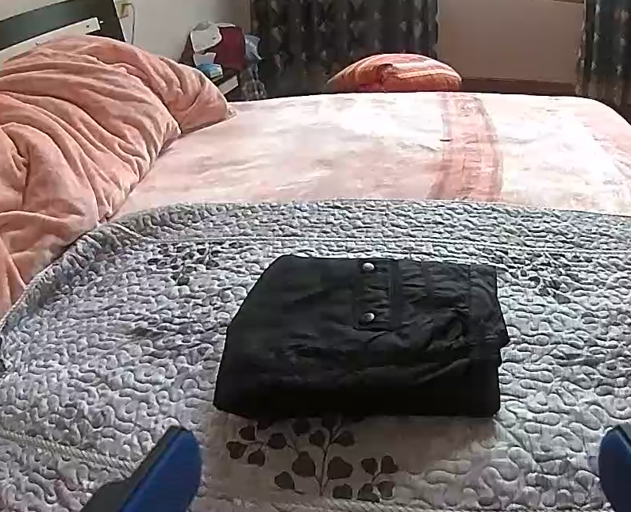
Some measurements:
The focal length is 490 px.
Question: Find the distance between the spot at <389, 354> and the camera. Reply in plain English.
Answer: 503 mm, roughly.

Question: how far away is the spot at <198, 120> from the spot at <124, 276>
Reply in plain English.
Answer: 869 mm or so.

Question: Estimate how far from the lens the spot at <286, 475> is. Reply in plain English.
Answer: Roughly 482 mm from the viewpoint.

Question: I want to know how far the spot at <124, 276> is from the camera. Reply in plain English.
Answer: Close to 845 mm.

